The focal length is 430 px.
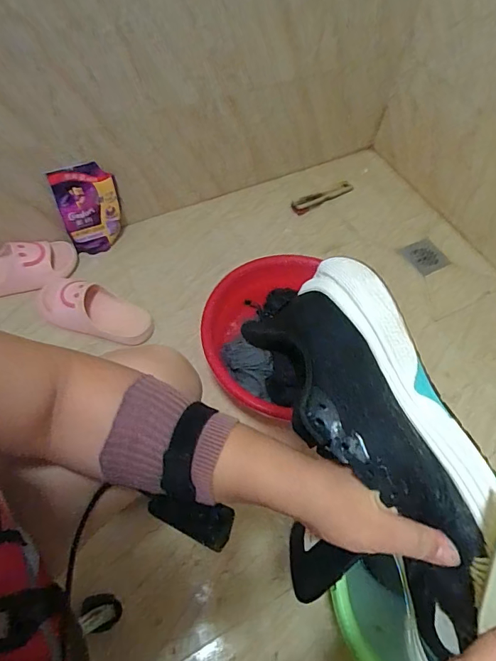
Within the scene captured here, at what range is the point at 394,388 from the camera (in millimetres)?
334

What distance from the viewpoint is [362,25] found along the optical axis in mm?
1005

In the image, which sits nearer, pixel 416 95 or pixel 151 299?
pixel 151 299

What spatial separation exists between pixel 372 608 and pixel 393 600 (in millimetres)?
34

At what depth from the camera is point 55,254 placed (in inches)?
38.52

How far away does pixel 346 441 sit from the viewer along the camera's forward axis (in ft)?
0.98

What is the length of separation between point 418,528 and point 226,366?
61.4 cm

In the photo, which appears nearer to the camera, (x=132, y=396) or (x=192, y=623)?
(x=132, y=396)

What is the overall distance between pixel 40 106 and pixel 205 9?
0.35 metres

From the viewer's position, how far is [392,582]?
673 millimetres

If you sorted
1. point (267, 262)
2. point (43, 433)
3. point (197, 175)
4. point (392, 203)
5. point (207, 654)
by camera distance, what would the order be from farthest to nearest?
point (392, 203)
point (197, 175)
point (267, 262)
point (207, 654)
point (43, 433)

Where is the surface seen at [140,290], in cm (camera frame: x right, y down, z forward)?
(-25.0, -9.3, 100.8)

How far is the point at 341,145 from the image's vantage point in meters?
1.26

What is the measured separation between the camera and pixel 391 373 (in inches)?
13.37

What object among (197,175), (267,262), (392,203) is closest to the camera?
(267,262)

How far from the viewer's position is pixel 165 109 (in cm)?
92.4

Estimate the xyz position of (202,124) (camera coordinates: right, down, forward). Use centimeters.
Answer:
(-10.3, -47.0, 98.8)

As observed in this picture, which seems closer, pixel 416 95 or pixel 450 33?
pixel 450 33

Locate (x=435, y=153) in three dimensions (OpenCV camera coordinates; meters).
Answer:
(0.496, -0.469, 1.150)

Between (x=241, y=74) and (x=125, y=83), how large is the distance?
0.826 feet

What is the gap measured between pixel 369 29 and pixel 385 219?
446 millimetres

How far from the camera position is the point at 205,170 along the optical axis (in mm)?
1089

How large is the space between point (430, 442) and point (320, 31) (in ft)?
3.26
